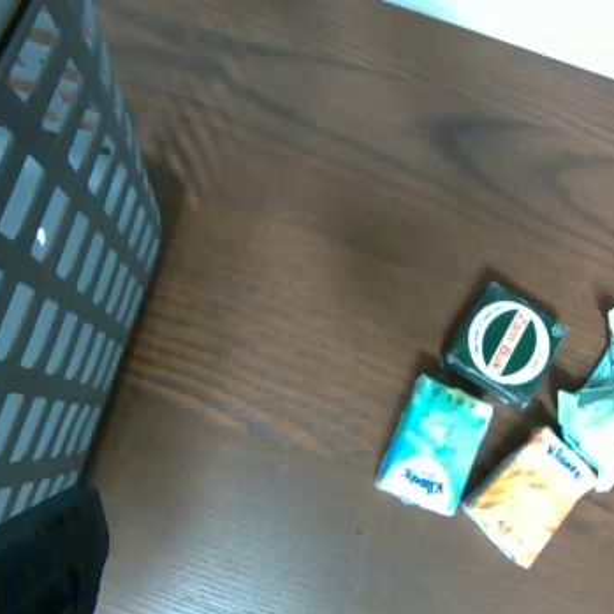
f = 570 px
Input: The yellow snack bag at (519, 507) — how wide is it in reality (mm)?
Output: About 50mm.
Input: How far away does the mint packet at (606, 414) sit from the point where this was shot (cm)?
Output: About 36.3cm.
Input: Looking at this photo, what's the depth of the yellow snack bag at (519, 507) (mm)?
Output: About 351mm.
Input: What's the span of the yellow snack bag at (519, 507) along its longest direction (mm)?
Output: About 76mm.
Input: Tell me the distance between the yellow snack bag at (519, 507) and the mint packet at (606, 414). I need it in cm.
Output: About 8.1cm.
